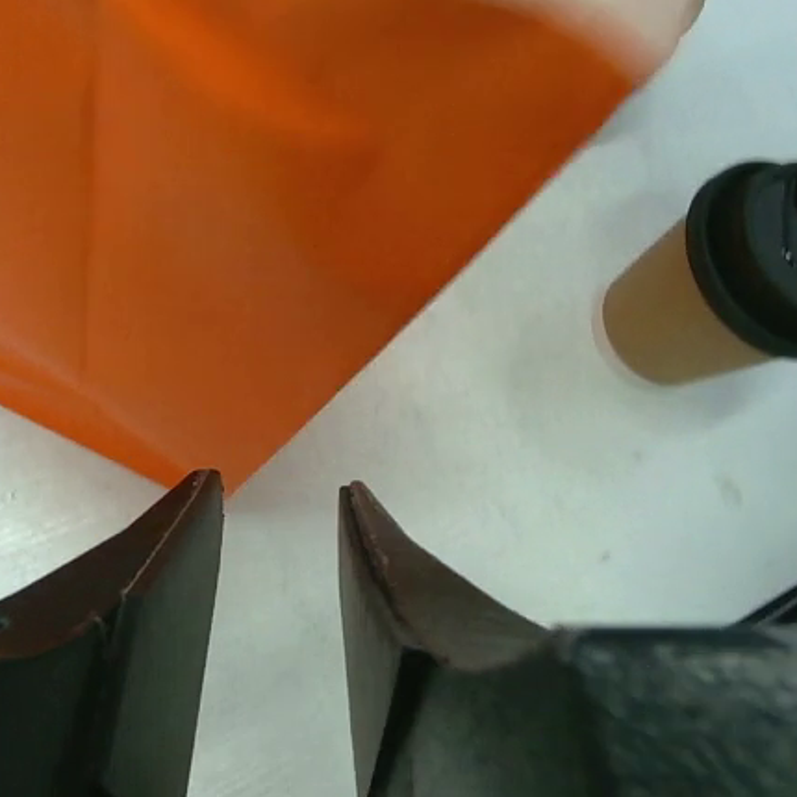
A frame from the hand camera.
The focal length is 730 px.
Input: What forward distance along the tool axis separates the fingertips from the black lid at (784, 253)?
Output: 15.0 centimetres more.
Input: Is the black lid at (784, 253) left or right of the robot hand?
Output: Right, I think.
